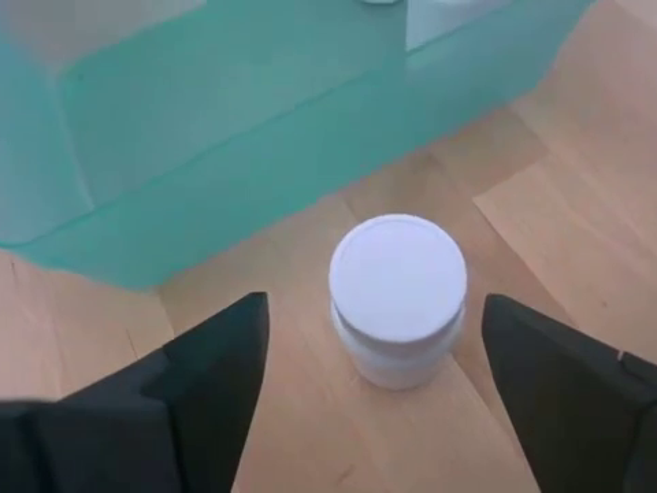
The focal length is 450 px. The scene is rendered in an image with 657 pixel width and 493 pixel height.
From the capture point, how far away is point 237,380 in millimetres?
82

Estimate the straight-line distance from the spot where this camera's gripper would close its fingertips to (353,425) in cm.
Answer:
7.1

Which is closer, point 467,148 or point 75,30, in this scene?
point 467,148

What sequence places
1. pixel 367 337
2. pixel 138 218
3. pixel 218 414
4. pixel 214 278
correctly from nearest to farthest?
pixel 218 414, pixel 367 337, pixel 138 218, pixel 214 278

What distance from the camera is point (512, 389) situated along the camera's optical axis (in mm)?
92

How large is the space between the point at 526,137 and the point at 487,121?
2.0 cm

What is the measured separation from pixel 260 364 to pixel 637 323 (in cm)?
14.7

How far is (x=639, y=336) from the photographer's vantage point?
16.2cm

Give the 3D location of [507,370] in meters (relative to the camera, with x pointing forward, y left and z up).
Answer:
(0.094, -0.038, -0.026)

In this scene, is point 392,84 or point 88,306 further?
point 88,306

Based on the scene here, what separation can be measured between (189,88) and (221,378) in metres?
0.217

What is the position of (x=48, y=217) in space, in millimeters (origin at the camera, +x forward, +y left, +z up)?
(179, 111, 12)

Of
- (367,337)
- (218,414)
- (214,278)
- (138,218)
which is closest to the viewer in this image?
(218,414)

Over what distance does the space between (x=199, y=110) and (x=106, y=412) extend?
0.222 meters

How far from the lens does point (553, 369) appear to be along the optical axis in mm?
78

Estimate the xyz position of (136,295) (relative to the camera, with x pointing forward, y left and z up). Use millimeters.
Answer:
(198, 84, -21)

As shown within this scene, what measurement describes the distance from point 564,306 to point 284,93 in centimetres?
16.9

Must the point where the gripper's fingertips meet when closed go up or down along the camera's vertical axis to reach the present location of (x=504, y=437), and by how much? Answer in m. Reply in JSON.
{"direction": "down", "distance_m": 0.048}

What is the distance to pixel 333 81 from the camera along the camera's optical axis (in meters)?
0.237

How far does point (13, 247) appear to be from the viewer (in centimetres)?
13.5

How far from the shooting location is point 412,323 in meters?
0.105

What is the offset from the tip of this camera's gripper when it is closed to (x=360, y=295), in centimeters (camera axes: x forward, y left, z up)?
(0.1, 0.5, 0.7)

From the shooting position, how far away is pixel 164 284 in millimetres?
198

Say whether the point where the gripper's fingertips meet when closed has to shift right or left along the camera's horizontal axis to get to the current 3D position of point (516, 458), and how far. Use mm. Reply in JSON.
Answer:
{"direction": "right", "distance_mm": 52}

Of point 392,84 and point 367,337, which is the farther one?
point 392,84

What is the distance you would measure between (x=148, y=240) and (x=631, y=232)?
191 millimetres

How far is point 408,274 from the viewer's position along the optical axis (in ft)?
0.363
